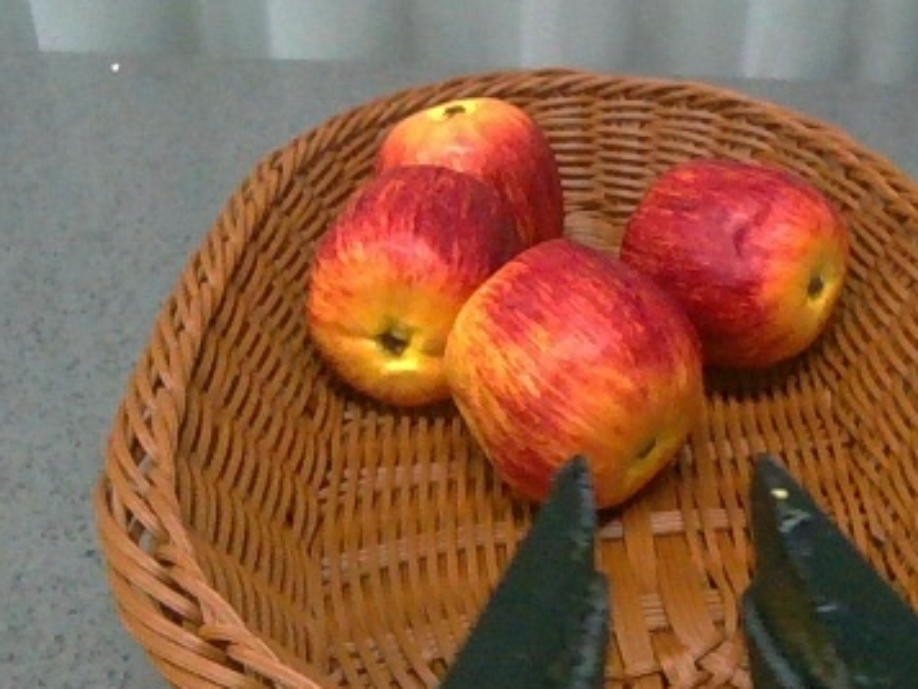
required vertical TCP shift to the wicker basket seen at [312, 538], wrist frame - down 5.5 inches
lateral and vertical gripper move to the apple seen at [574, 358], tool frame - left 0.2 inches / down 3.2 inches
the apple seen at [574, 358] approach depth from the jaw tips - 5.3 inches
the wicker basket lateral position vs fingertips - left 3.0 inches
